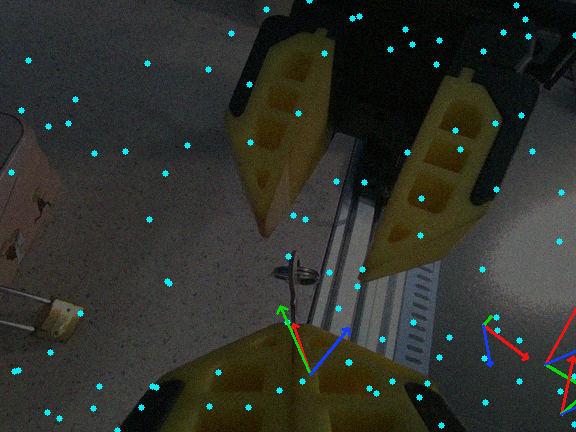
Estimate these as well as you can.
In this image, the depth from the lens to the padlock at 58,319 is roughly 26.3 cm.
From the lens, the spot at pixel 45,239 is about 29.9 cm away.
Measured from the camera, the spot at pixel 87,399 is 26.6 cm away.
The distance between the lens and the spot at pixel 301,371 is 6.6 cm.
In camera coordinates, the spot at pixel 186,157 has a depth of 36.3 cm.
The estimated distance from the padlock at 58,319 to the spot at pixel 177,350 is 9.3 cm.
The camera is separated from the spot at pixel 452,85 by 10.2 cm.
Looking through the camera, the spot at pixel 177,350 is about 29.4 cm away.
